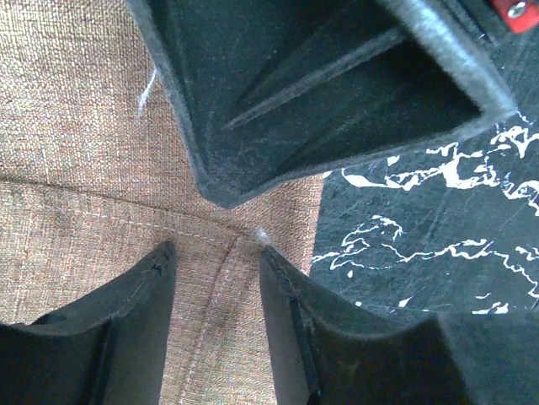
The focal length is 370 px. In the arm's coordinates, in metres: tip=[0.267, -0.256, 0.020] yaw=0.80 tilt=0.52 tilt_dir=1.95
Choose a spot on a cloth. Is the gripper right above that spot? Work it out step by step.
Cloth: at (33, 189)
Going straight down, the gripper lands at: (215, 249)
Offset right in the picture ≈ -0.064 m
Offset up in the picture ≈ 0.031 m
Picture right, in the arm's axes = (cos(yaw), sin(yaw)) = (cos(0.80), sin(0.80)) = (0.697, 0.717)
Picture up, in the arm's axes = (-sin(yaw), cos(yaw)) = (-0.717, 0.697)
Move = offset right × picture right + offset up × picture up = -0.064 × (0.697, 0.717) + 0.031 × (-0.717, 0.697) = (-0.067, -0.024) m
Goal = tip + move = (0.267, -0.256) + (-0.067, -0.024) = (0.200, -0.280) m
Distance to move = √((-0.067)² + (-0.024)²) = 0.071 m
Lined up (within 0.02 m)? 0.071 ≥ 0.02, so no
